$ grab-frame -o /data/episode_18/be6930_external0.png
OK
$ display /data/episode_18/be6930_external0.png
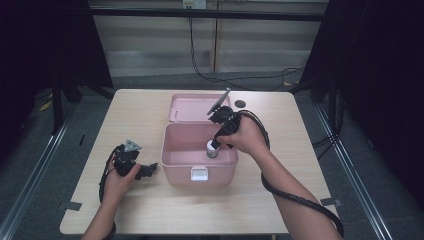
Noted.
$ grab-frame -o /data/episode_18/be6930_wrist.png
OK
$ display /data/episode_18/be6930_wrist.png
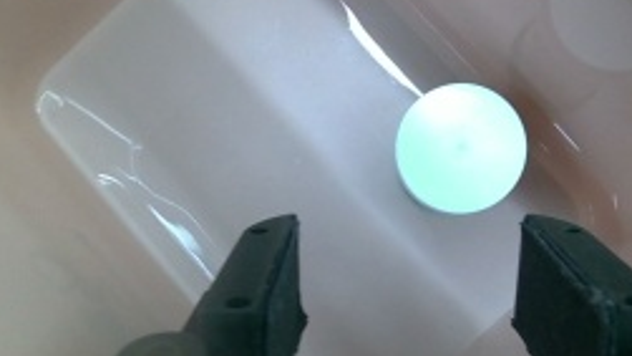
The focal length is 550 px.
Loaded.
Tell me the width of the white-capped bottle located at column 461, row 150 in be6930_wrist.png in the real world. 4.0 cm.
